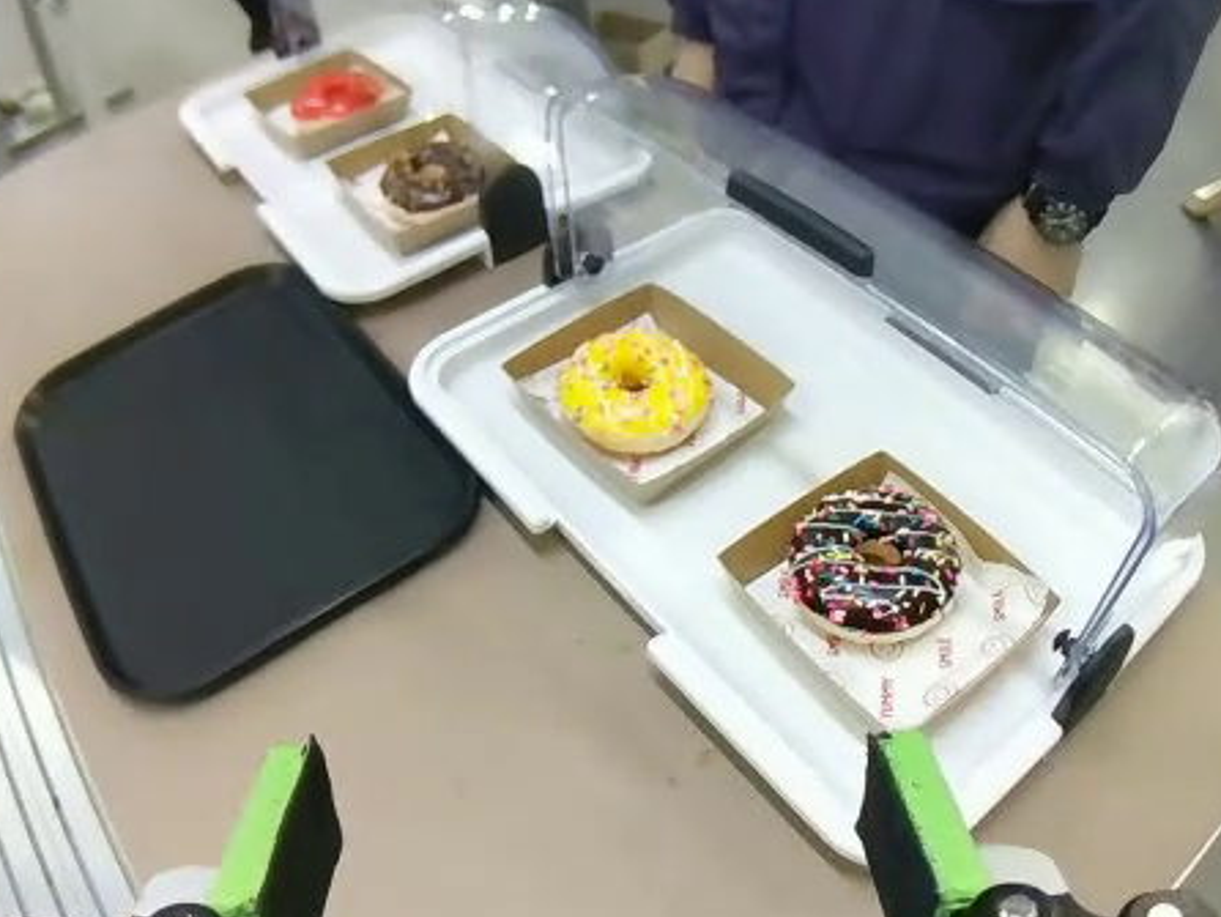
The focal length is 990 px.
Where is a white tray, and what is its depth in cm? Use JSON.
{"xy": [973, 442], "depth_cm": 61.6}
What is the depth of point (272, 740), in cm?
48.6
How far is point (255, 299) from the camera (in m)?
0.734
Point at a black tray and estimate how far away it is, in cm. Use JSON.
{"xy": [236, 466], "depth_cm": 61.8}
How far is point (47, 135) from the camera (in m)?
2.733
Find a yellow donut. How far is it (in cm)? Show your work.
Pixel: (639, 392)
Endpoints: (562, 391), (710, 391)
Span in the image = 710 - 562 = 148 px
Physical span ~ 9.1 cm
Depth = focal length * physical span / span in the image = 990 * 9.1 / 148 = 60.9 cm
